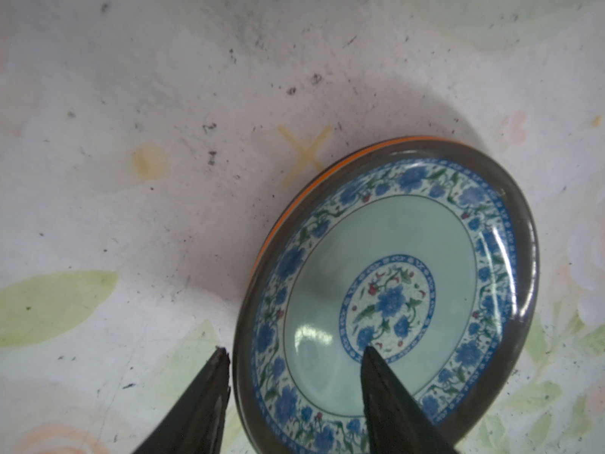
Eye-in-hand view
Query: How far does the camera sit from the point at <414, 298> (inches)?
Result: 5.6
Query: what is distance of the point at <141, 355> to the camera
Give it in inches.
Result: 4.5
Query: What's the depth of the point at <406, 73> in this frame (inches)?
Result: 4.5
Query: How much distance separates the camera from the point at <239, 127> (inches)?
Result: 4.0
